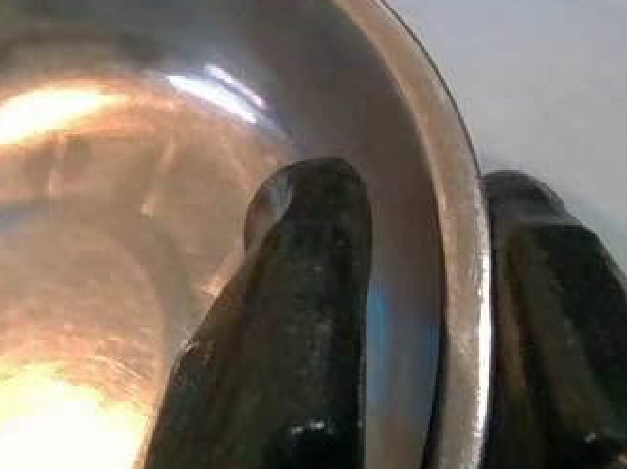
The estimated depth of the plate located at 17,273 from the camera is 6in.
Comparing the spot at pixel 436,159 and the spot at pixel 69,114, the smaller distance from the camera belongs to the spot at pixel 436,159.
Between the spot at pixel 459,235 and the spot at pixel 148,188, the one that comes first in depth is the spot at pixel 459,235.
